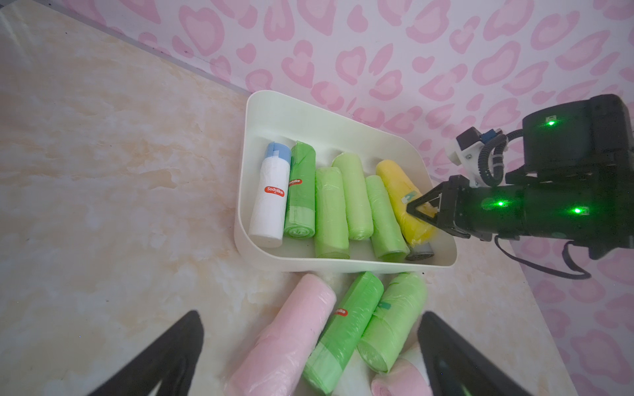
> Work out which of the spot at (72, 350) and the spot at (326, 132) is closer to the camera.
The nearer one is the spot at (72, 350).
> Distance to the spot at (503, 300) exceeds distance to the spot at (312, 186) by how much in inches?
It's 5.8 inches farther away.
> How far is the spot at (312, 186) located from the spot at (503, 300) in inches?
I get 19.8 inches.
